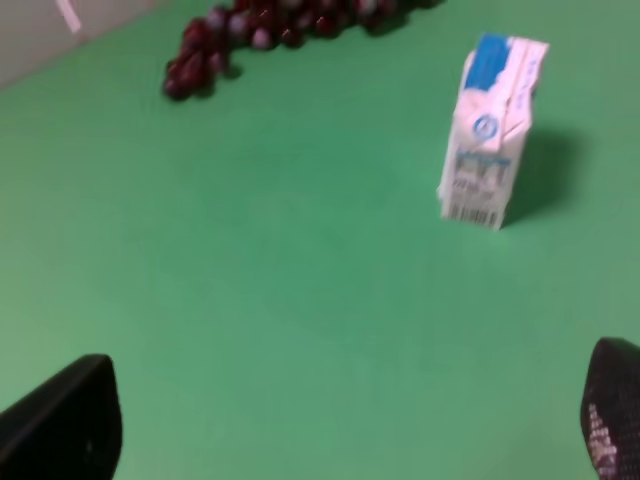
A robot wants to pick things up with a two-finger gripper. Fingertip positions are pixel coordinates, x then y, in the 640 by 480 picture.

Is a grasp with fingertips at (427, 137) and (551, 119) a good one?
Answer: Yes

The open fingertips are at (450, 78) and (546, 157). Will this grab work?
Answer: Yes

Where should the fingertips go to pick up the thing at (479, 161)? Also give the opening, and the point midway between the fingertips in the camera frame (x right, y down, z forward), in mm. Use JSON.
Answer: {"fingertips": [[438, 109], [544, 128]], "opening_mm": 64, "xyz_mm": [104, -72, 374]}

